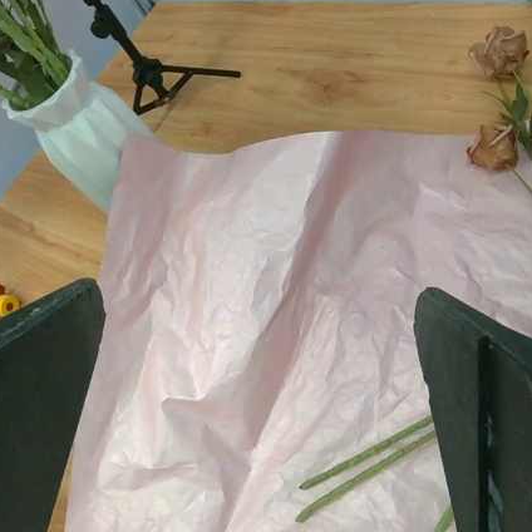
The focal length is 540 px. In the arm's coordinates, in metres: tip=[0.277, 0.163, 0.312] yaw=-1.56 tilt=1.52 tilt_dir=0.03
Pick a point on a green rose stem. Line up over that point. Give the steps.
Green rose stem: at (333, 494)
Going straight down, the gripper lands at: (428, 491)
Gap right in the image ≈ -0.068 m
Gap up in the image ≈ 0.003 m
Image right, in the arm's axes = (cos(yaw), sin(yaw)) = (cos(-1.56), sin(-1.56)) = (0.011, -1.000)
Image up, in the arm's axes = (-sin(yaw), cos(yaw)) = (1.000, 0.011)
Move = gap right · image right + gap up · image up = -0.068 · (0.011, -1.000) + 0.003 · (1.000, 0.011) = (0.002, 0.068) m
Target = tip + move = (0.277, 0.163) + (0.002, 0.068) = (0.279, 0.231) m
Distance to move = √(0.002² + 0.068²) = 0.068 m
Lined up already (within 0.02 m)? 0.068 ≥ 0.02, so no
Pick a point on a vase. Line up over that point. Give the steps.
Vase: at (85, 121)
Going straight down, the gripper lands at: (428, 491)
Gap right in the image ≈ -0.182 m
Gap up in the image ≈ 0.229 m
Image right, in the arm's axes = (cos(yaw), sin(yaw)) = (cos(-1.56), sin(-1.56)) = (0.011, -1.000)
Image up, in the arm's axes = (-sin(yaw), cos(yaw)) = (1.000, 0.011)
Move = gap right · image right + gap up · image up = -0.182 · (0.011, -1.000) + 0.229 · (1.000, 0.011) = (0.227, 0.185) m
Target = tip + move = (0.277, 0.163) + (0.227, 0.185) = (0.504, 0.348) m
Distance to move = √(0.227² + 0.185²) = 0.293 m
Lined up already (within 0.02 m)? 0.293 ≥ 0.02, so no
